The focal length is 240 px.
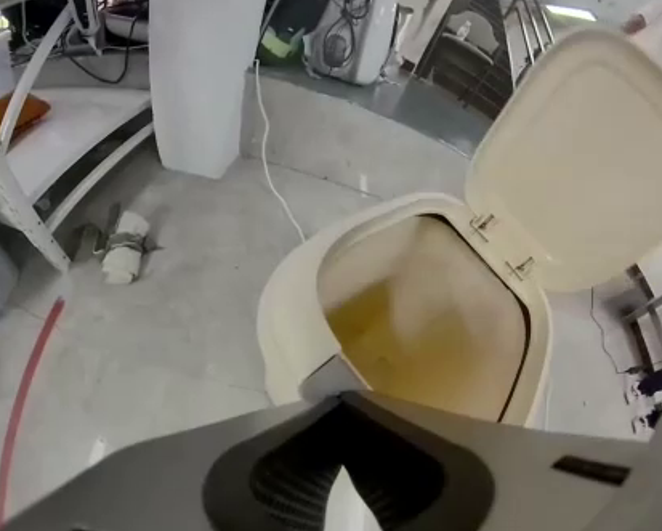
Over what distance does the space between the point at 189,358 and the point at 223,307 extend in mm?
120

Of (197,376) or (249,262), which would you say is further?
(249,262)

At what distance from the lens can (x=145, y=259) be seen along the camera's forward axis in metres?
0.456

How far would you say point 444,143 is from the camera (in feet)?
2.238

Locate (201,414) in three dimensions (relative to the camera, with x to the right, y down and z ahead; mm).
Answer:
(-217, 248, 333)

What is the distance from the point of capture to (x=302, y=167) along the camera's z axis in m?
0.783

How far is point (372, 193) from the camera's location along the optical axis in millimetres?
840

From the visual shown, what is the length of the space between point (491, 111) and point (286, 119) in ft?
8.074

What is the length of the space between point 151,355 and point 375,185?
31.21 inches

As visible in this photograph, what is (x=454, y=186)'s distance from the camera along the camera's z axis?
0.786 metres

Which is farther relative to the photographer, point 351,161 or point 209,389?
point 351,161

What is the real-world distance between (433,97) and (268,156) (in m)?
1.124

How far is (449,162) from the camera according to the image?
0.720 m

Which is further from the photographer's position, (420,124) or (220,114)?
(420,124)

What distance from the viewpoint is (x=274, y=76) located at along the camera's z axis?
585mm

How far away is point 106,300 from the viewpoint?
1.241 ft

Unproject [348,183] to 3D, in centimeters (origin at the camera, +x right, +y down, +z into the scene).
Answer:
(6.1, -28.4, 81.9)

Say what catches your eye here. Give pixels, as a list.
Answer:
- bin [286,329]
- lid [597,153]
